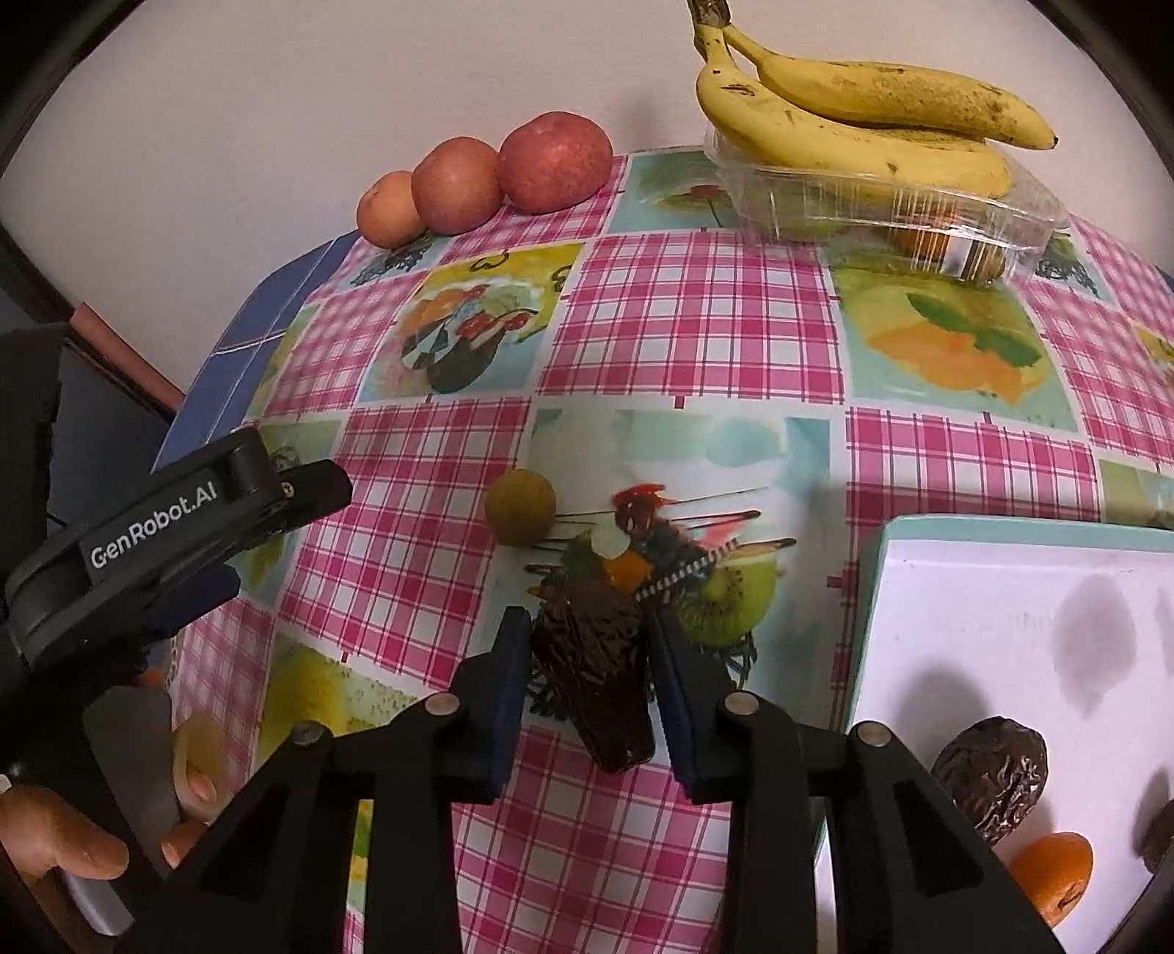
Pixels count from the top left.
[request] Determine the physical width of the small yellow fruit at (519,501). In mm, please. Digits only.
[reply] 24
[request] Checking: how far is the dark wrinkled avocado at (588,647) from my camera right now (mm)? Digits only.
[reply] 112
